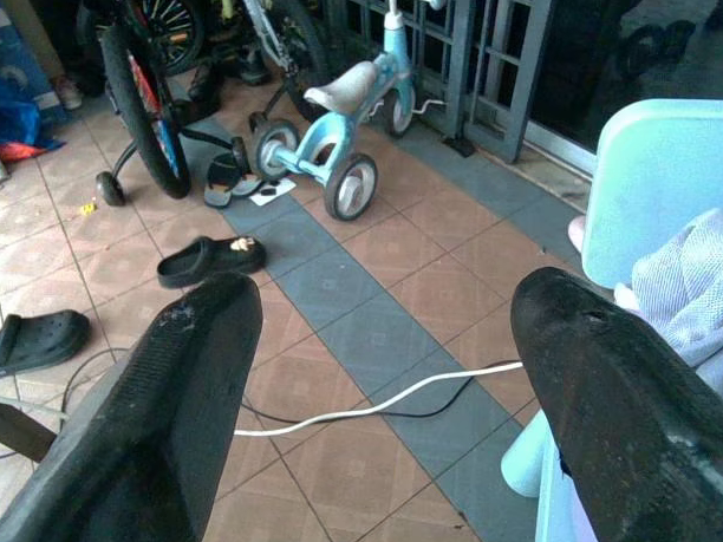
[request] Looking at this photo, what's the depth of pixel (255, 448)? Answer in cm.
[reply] About 86.2cm from the camera.
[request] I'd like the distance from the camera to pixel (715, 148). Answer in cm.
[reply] 34.7cm or so.
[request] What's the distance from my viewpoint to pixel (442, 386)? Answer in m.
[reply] Pixel (442, 386) sits about 0.917m away.
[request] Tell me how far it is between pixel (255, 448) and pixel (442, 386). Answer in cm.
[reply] ~36.4cm
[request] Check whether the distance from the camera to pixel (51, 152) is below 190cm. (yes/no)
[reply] yes
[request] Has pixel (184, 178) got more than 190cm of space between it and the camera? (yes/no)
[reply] no
